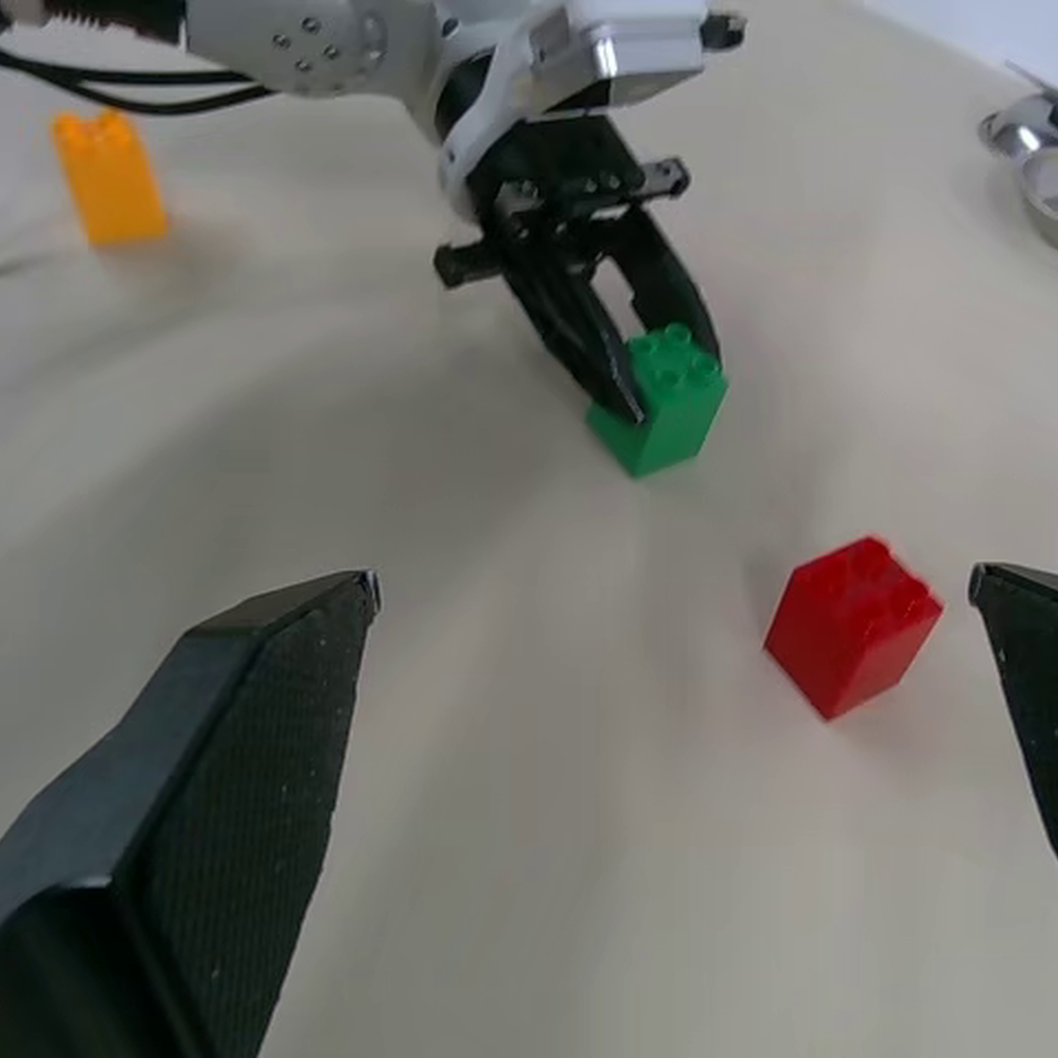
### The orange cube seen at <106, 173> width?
31 mm

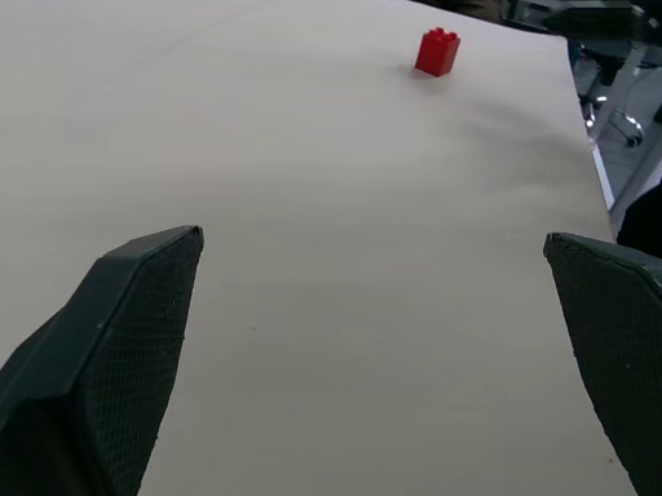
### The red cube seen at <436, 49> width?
39 mm

